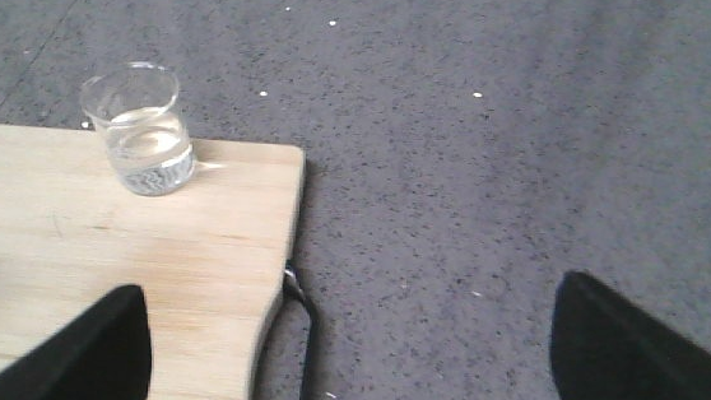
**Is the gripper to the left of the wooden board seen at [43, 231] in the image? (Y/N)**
N

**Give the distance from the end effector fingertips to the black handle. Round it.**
roughly 0.21 metres

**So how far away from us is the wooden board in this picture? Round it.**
roughly 0.34 metres

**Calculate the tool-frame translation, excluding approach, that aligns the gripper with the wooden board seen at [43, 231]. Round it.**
0.17 metres to the left; 0.09 metres down

